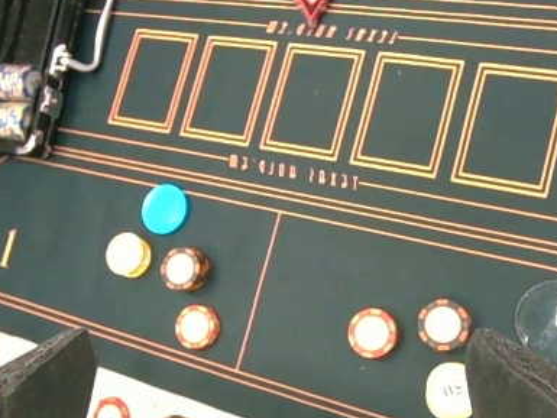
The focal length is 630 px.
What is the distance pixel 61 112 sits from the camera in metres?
0.714

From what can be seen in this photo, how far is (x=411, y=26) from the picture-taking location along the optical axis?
58.0 cm

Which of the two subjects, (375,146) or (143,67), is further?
(143,67)

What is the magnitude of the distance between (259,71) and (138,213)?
186 millimetres

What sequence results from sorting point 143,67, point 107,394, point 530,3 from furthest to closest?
point 143,67 → point 107,394 → point 530,3

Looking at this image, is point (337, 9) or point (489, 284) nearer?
point (489, 284)

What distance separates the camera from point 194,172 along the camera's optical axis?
0.630m

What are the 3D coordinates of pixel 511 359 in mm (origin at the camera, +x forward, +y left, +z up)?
(115, -44, -28)

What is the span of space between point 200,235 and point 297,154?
0.122 metres

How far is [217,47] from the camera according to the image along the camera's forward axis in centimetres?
65.6

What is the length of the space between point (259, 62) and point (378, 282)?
0.251m

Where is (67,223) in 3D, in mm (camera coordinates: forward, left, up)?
(675, 223, -16)

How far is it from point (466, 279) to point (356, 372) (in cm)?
12.0

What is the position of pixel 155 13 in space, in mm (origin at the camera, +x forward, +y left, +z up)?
(697, 131, 208)

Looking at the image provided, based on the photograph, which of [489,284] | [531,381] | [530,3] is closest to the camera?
[531,381]

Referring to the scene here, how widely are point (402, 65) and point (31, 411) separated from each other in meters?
0.514

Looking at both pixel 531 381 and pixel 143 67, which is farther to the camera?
pixel 143 67

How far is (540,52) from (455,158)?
113mm

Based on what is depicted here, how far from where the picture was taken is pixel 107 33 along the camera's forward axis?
0.715m

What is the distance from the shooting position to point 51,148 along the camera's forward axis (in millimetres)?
699

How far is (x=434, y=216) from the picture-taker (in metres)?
0.529

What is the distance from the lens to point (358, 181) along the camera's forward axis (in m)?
0.563

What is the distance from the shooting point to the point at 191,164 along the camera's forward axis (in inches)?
24.95
